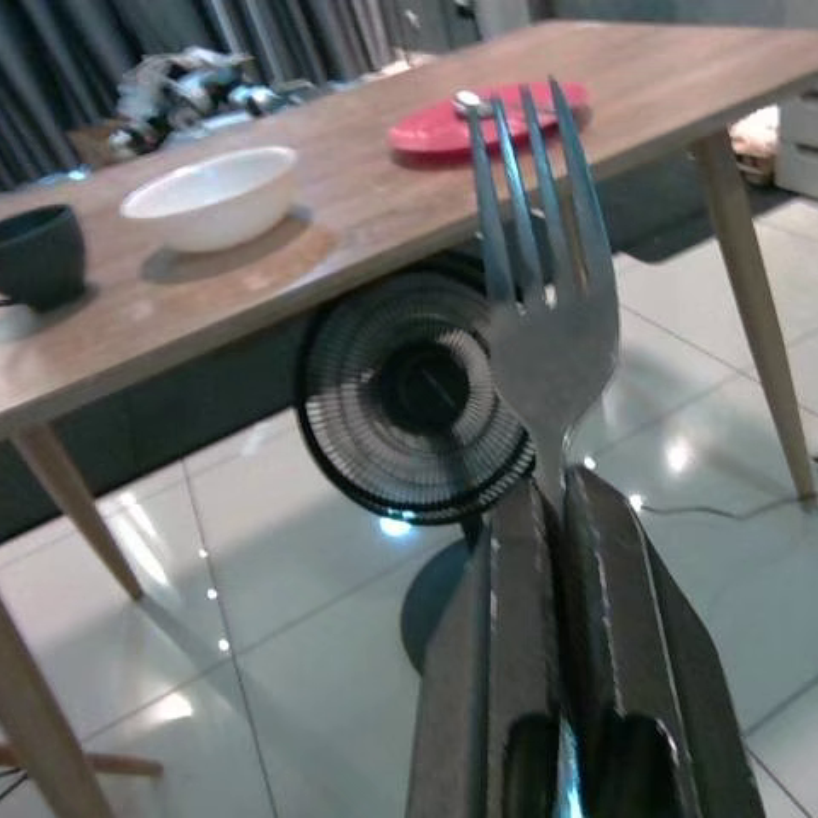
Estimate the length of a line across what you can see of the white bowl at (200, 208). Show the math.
Actual size ≈ 12.3 cm
Endpoints: (148, 224), (293, 180)
Size in the image = √((293 − 148)² + (224 − 180)²) = 152 px
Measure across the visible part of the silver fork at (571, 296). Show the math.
Actual size ≈ 2.2 cm
Endpoints: (491, 304), (615, 293)
Size in the image = √((615 − 491)² + (304 − 293)²) = 124 px
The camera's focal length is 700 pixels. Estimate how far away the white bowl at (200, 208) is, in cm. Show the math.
Distance = focal length × actual size ÷ size in the image = 700 × 12.3 ÷ 152 = 56.6 cm
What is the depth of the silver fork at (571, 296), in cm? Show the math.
Distance = focal length × actual size ÷ size in the image = 700 × 2.2 ÷ 124 = 12.4 cm
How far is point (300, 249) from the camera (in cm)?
54.4
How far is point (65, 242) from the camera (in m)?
0.543
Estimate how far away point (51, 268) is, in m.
0.538
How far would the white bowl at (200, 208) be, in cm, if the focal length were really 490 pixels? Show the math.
Distance = focal length × actual size ÷ size in the image = 490 × 12.3 ÷ 152 = 39.7 cm
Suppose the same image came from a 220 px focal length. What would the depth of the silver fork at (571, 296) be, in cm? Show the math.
Distance = focal length × actual size ÷ size in the image = 220 × 2.2 ÷ 124 = 3.9 cm
